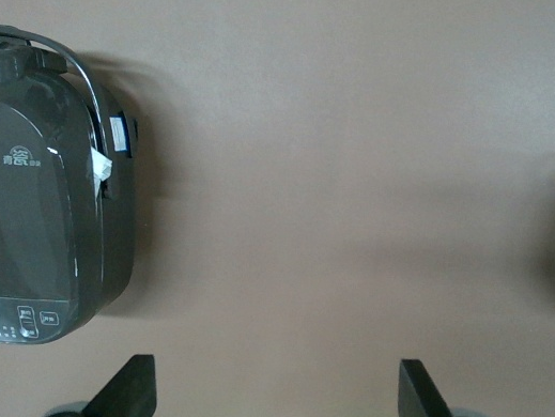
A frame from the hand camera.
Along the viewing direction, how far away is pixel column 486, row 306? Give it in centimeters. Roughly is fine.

Around 64 centimeters.

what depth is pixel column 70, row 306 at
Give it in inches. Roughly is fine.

Estimated at 20 inches.

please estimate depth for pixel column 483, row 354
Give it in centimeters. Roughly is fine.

Its depth is about 65 centimeters.

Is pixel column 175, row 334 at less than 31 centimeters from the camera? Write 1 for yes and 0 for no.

0

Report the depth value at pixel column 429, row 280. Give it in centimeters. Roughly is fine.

Close to 64 centimeters.

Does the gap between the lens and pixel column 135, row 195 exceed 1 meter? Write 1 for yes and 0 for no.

0

